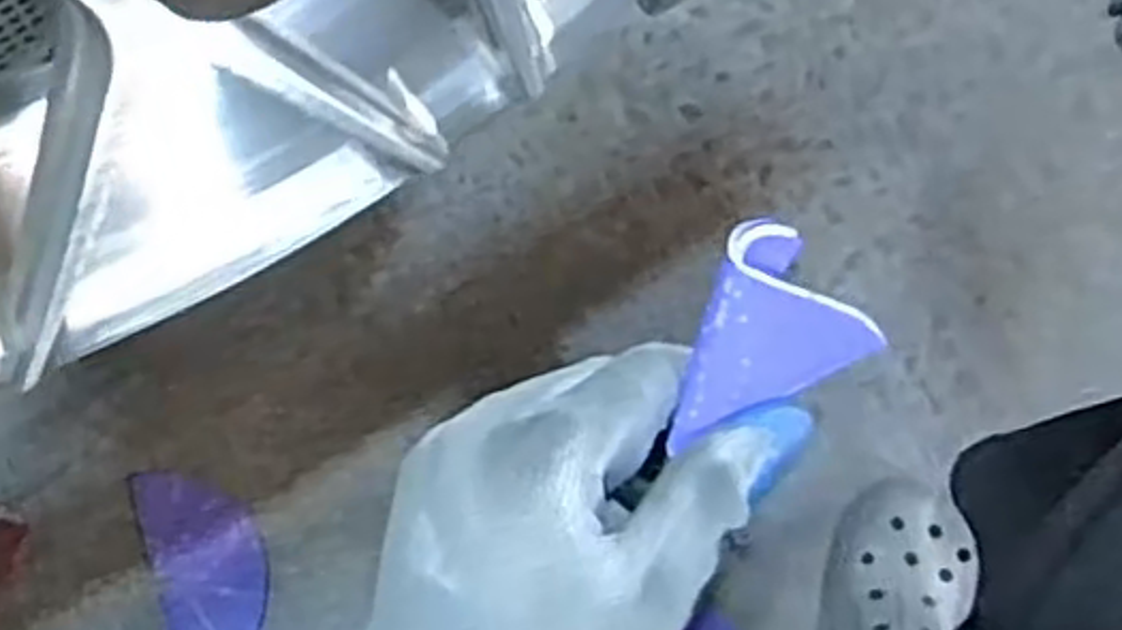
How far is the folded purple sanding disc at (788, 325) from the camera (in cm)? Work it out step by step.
Edges: (664, 452), (881, 329)
Actual span ≈ 6.8 cm
Span in the image = √((881 − 664)² + (452 − 329)²) = 249 px
Focal length ≈ 1270 px
Distance = focal length × actual span / span in the image = 1270 × 6.8 / 249 = 34.7 cm
